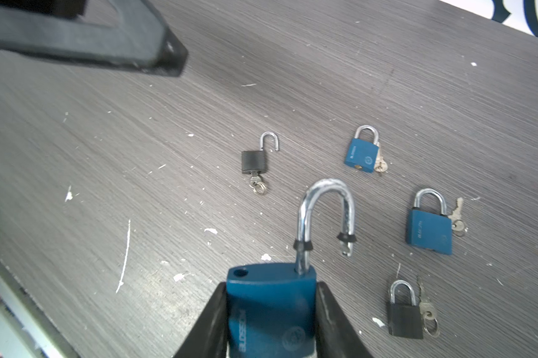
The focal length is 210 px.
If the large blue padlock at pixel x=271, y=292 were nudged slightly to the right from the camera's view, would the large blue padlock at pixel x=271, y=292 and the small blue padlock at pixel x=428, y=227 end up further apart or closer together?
closer together
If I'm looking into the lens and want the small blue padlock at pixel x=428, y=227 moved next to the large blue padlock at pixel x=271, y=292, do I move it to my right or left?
right
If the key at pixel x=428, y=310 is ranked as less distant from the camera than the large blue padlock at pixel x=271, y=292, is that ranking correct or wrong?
wrong
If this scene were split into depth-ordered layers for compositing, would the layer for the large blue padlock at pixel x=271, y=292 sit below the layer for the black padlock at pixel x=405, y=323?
no
